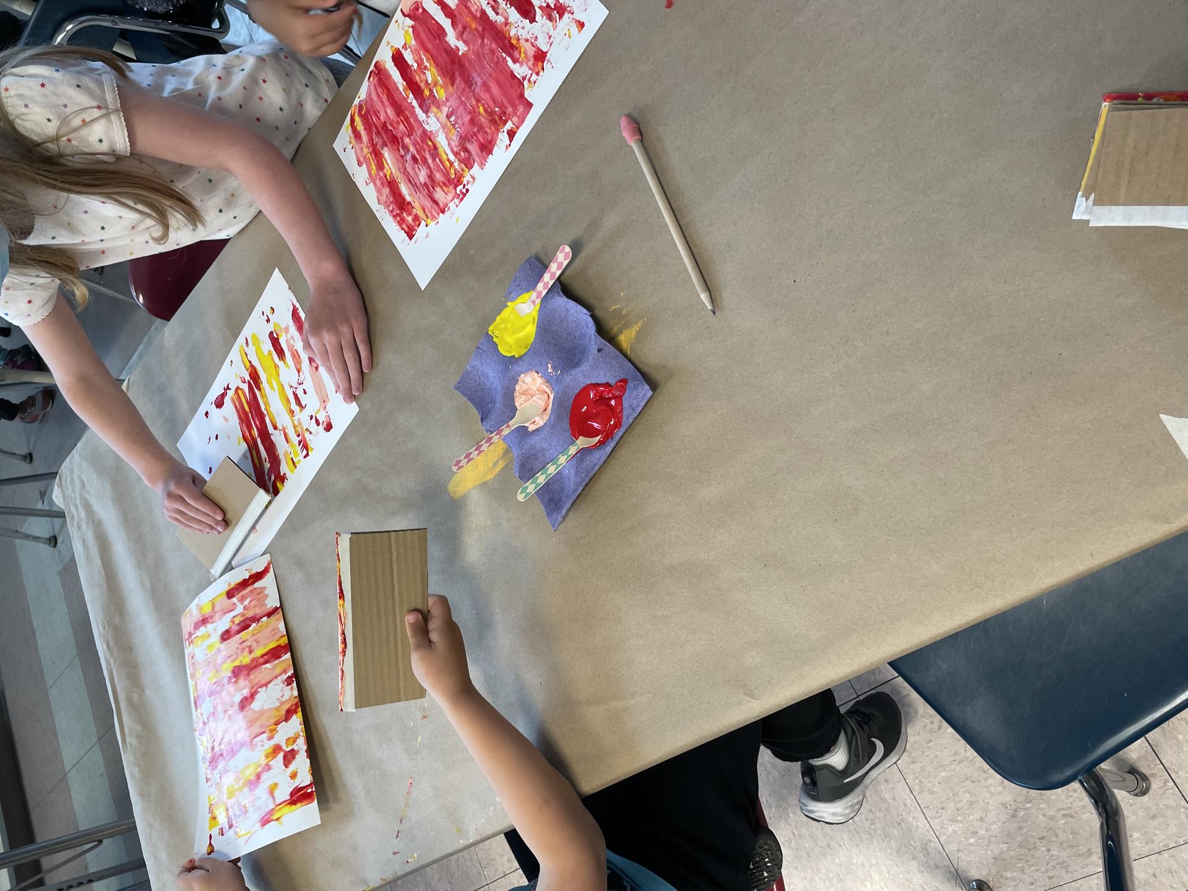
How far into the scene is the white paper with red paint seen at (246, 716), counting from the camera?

Roughly 103.9 centimeters.

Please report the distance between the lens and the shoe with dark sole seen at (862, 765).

Its depth is about 131.9 centimeters.

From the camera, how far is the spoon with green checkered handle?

Close to 84.6 centimeters.

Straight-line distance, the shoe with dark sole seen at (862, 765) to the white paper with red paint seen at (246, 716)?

Just about 75.4 centimeters.

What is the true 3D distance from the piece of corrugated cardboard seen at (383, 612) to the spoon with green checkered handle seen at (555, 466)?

19.0 centimeters or so.

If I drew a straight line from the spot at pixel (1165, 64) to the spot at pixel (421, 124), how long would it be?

That's roughly 59.2 centimeters.

